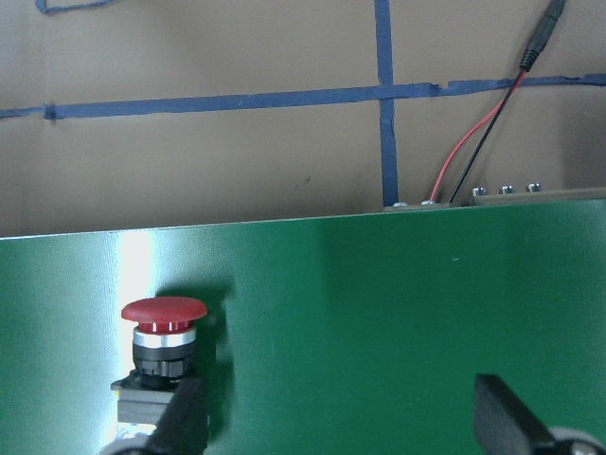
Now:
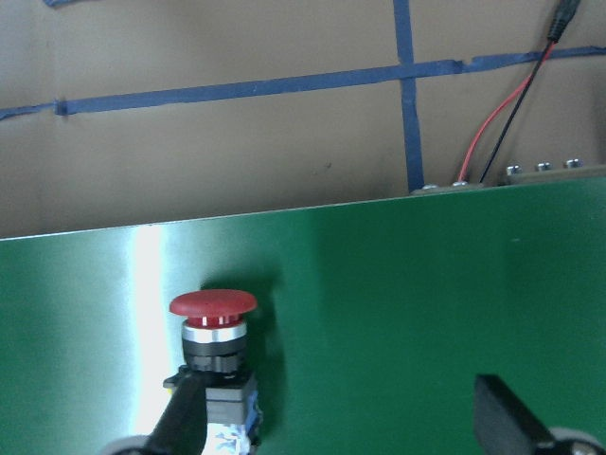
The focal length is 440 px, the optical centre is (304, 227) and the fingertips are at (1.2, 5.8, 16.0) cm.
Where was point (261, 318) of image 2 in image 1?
[214, 325]
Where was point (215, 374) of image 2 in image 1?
[161, 378]
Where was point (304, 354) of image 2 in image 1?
[257, 360]
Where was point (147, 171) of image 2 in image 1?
[132, 177]
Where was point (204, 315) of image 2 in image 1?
[154, 321]
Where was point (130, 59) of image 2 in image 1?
[120, 68]
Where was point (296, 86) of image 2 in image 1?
[280, 102]
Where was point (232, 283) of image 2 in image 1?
[186, 291]
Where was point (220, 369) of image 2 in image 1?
[165, 373]
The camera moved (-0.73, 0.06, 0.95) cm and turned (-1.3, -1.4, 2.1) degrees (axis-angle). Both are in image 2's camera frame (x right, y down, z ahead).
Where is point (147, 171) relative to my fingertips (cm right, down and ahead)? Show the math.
Same point in image 1: (132, 177)
Lens distortion: small
With the camera's turn undone = (132, 177) rotated by (1.3, 1.4, -2.1) degrees = (142, 173)
Shift in x = 142 − 147 = -5 px, too small to triangulate
Depth by eye ≈ 29.9 cm
Right of the camera = (x − centre x) × depth ÷ focal length = (147 − 304) × 29.9 ÷ 440 = -10.7 cm
Down from the camera = (y − centre y) × depth ÷ focal length = (171 − 227) × 29.9 ÷ 440 = -3.8 cm
Offset = (right, down, depth) − fingertips = (-10.7, -3.8, 29.9) − (1.2, 5.8, 16.0) = (-11.9, -9.6, 13.9) cm
Between the fingers? no
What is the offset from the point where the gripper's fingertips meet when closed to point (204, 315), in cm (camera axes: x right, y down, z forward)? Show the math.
Same point in image 1: (154, 321)
Lens distortion: too large to triangulate
Depth by eye ≈ 20.1 cm
Right of the camera = (x − centre x) × depth ÷ focal length = (204 − 304) × 20.1 ÷ 440 = -4.6 cm
Down from the camera = (y − centre y) × depth ÷ focal length = (315 − 227) × 20.1 ÷ 440 = 4.0 cm
Offset = (right, down, depth) − fingertips = (-4.6, 4.0, 20.1) − (1.2, 5.8, 16.0) = (-5.8, -1.8, 4.1) cm
Between the fingers? no
